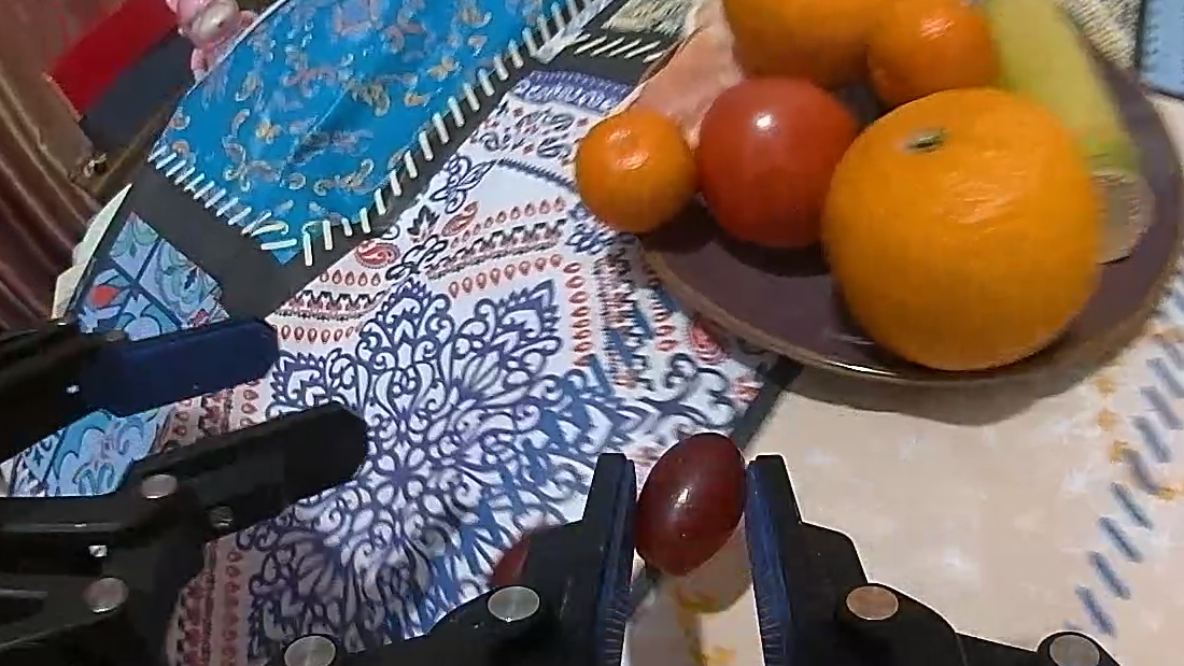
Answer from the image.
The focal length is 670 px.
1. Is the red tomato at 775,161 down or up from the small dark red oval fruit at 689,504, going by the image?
up
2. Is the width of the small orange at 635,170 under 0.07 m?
Yes.
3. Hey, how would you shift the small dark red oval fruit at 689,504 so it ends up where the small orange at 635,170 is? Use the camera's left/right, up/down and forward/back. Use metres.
left by 0.013, then up by 0.070, then forward by 0.059
